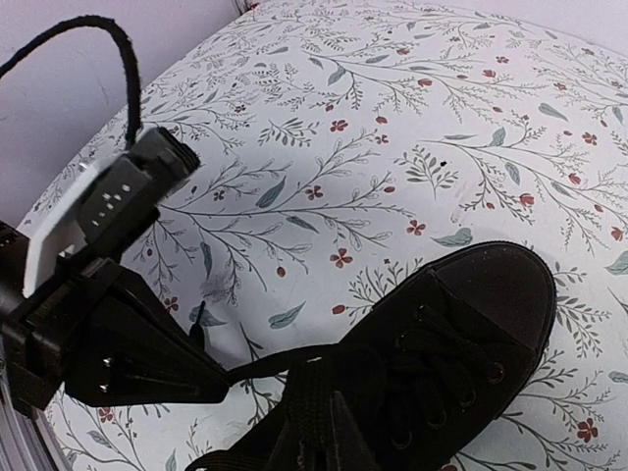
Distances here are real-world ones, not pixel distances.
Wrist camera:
1. Please give distance of the spot at pixel column 344, row 284 from the spot at pixel column 349, row 30. No need to be exact.
The spot at pixel column 349, row 30 lies at a distance from the spot at pixel column 344, row 284 of about 372 mm.
2. At what distance from the camera does the spot at pixel column 92, row 186 appear? No need to be exact.
Looking through the camera, the spot at pixel column 92, row 186 is about 104 mm away.
3. Which is closer to the camera if you compare the spot at pixel column 451, row 321 and the spot at pixel column 349, row 30?
Between the spot at pixel column 451, row 321 and the spot at pixel column 349, row 30, the one that comes first in depth is the spot at pixel column 451, row 321.
